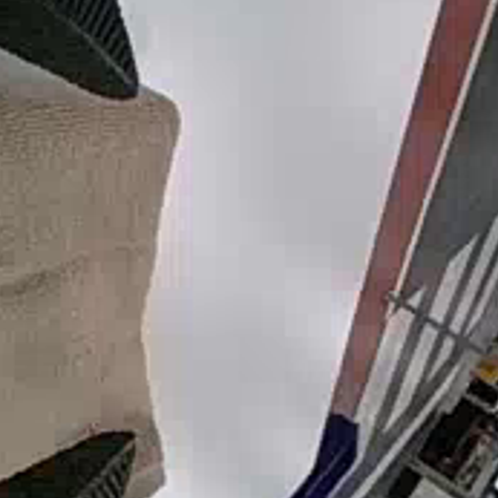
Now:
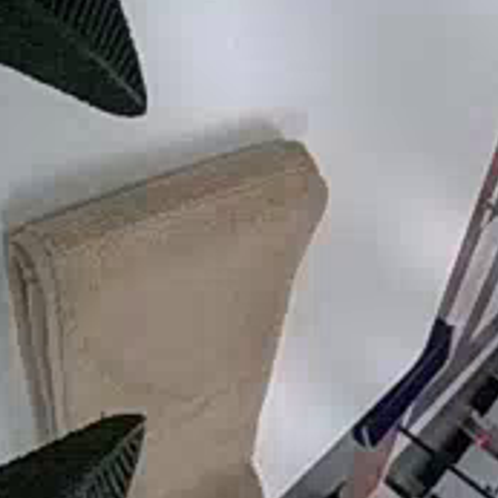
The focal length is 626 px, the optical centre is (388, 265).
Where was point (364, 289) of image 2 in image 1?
[234, 416]
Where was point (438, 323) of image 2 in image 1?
[338, 424]
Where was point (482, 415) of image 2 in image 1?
out of view
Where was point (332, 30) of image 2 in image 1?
[168, 189]
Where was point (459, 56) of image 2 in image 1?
[312, 194]
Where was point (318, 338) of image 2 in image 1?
[185, 472]
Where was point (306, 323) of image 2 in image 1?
[169, 460]
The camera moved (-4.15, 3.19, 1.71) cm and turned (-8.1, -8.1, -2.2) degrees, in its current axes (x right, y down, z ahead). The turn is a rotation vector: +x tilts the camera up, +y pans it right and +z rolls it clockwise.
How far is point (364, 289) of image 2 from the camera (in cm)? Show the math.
Same point in image 1: (234, 416)
Lens distortion: small
With the camera's turn undone = (234, 416) rotated by (8.1, 8.1, 2.2) degrees = (324, 318)
Disparity in x = 324 - 364 = -40 px
Pixels from centre = 324 - 388 = -64 px
Depth = (focal length · move right - pixels from centre · move ahead) / disparity = (626 · (-4.15) - (-64) · 1.71) / (-40) = (-2597.9 - (-109.44)) / (-40) = -2488.46 / (-40) = 62.2 cm
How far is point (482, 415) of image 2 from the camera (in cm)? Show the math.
Same point in image 1: out of view, so can't triangulate
Depth ≈ 904.8 cm
